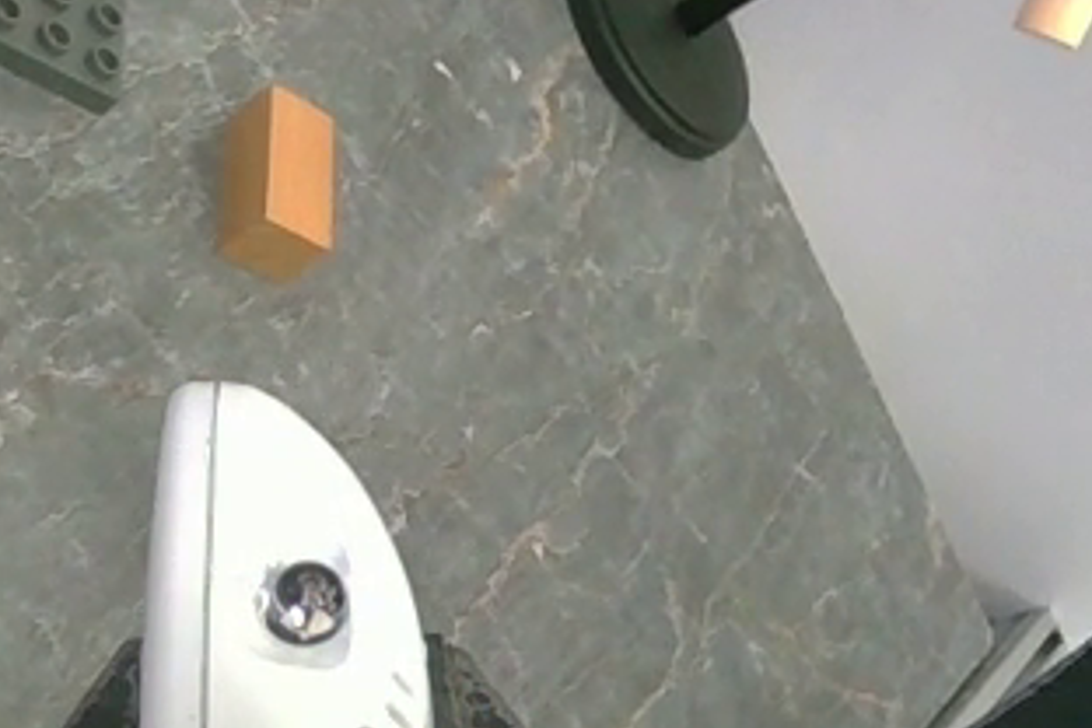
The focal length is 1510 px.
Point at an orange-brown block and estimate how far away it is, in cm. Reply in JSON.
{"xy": [274, 155], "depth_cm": 43.9}
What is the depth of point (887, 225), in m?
0.759
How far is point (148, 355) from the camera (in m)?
0.414
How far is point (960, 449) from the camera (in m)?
0.765
